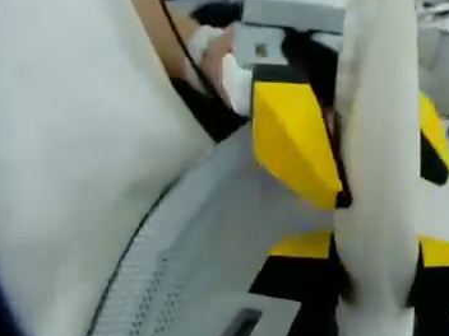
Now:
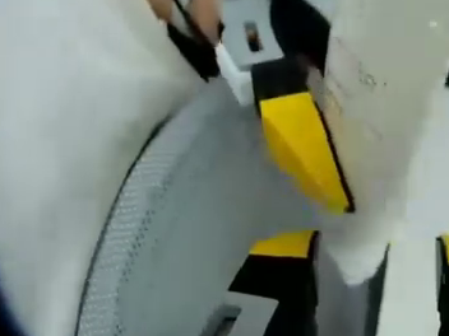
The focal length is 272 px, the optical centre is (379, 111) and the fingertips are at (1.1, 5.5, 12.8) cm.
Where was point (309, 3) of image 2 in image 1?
[324, 45]
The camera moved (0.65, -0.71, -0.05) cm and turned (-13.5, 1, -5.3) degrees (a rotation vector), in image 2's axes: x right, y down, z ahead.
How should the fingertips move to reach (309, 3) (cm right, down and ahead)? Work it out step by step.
Match in image 1: (324, 45)
Lens distortion: too large to triangulate
Depth ≈ 14.3 cm
Right of the camera ≈ -4.0 cm
Down from the camera ≈ -6.2 cm
From the fingertips = (right, down, depth) - fingertips = (-4.0, -6.2, 14.3) - (1.1, 5.5, 12.8) = (-5.1, -11.7, 1.5) cm
Would the fingertips close on that exact spot? no
